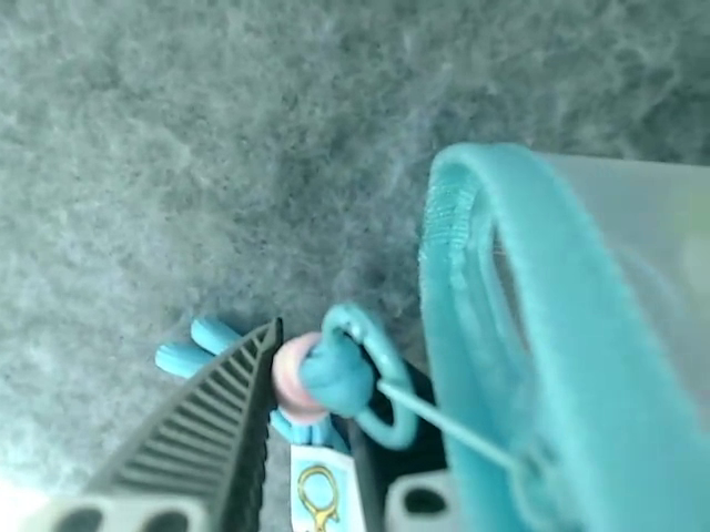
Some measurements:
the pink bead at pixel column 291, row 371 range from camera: 4.8 in.
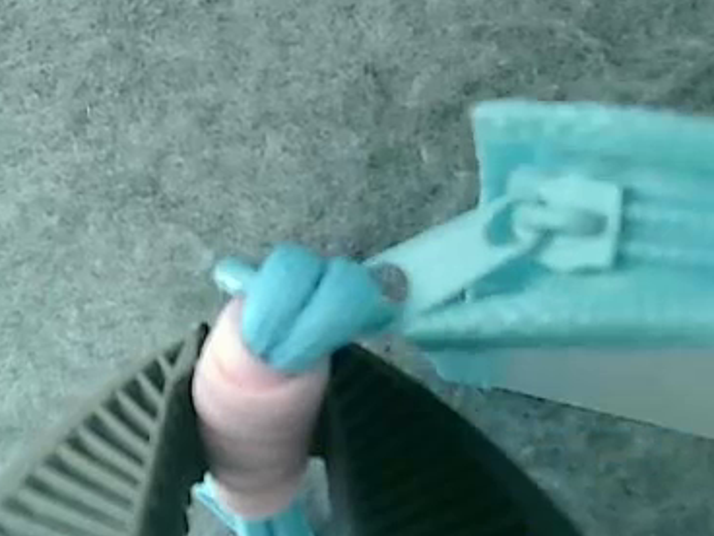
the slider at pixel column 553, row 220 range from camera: 4.0 in.
